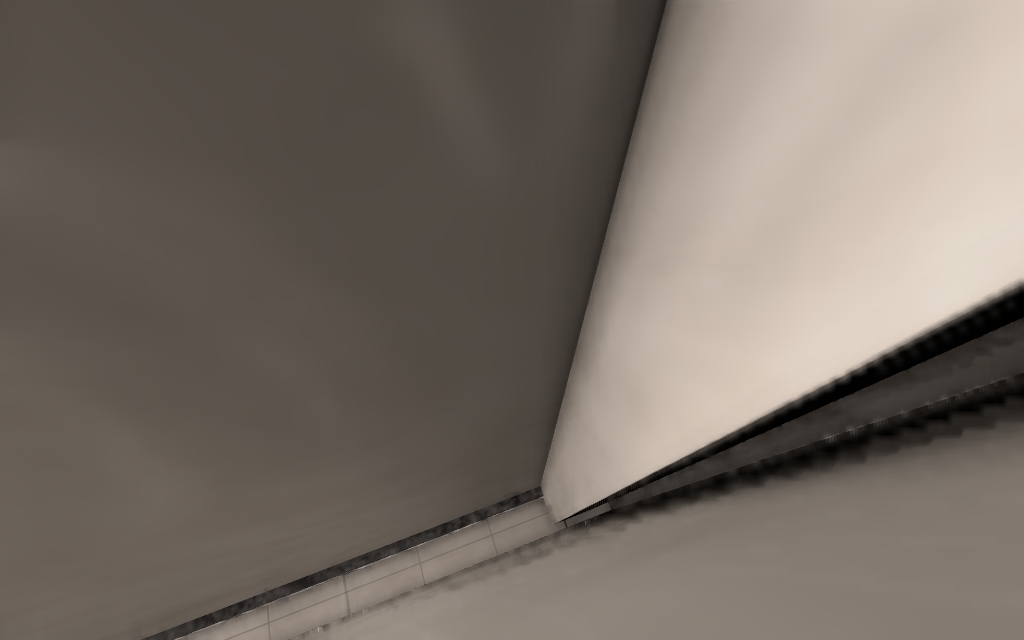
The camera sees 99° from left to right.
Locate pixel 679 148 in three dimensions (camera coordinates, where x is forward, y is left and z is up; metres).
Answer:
(0.196, -0.075, 0.077)

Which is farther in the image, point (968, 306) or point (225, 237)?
point (225, 237)

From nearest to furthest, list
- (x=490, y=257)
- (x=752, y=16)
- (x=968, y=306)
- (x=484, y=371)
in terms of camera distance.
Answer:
(x=968, y=306), (x=752, y=16), (x=490, y=257), (x=484, y=371)

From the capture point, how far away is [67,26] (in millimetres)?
121

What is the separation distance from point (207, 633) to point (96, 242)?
2.168m

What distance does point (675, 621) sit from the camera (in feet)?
0.238

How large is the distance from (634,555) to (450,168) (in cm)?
18.6

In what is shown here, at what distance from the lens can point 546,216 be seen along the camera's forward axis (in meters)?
0.267

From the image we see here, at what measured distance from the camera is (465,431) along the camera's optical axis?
2.095ft

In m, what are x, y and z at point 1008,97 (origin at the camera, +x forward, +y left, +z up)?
(0.088, -0.100, 0.045)

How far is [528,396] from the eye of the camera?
594 mm

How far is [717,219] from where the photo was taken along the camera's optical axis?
0.187m

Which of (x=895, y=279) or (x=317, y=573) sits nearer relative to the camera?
(x=895, y=279)

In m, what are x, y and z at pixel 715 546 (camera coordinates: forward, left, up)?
(0.124, -0.058, -0.064)

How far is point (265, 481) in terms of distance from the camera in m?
0.520

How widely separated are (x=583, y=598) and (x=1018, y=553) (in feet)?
0.327

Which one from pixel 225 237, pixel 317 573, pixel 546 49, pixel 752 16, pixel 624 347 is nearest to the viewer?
pixel 752 16

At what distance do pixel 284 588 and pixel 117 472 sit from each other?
65.23 inches

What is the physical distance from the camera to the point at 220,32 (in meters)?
0.133

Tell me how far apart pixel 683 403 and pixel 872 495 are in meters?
0.167

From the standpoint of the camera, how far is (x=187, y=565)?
0.775 metres

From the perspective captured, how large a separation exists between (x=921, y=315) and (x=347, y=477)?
2.172 feet

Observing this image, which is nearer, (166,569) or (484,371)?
(484,371)
